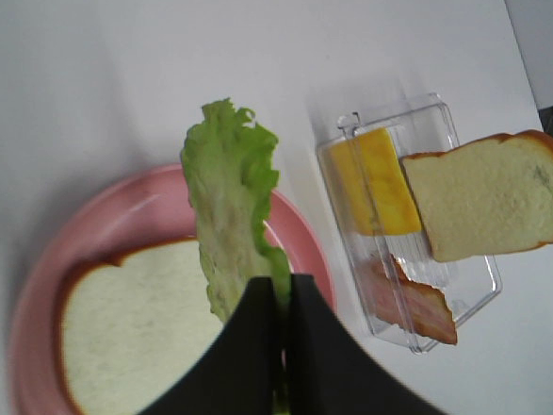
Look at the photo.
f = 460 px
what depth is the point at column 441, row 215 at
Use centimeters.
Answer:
Roughly 44.1 centimeters.
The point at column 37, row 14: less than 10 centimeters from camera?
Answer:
no
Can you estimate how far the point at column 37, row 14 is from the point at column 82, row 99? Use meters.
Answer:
~0.058 meters
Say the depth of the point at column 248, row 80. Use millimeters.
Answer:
Roughly 370 millimeters.
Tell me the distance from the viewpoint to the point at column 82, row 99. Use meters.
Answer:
Roughly 0.295 meters.
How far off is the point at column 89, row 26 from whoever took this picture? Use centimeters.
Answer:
The camera is 30.4 centimeters from the point at column 89, row 26.
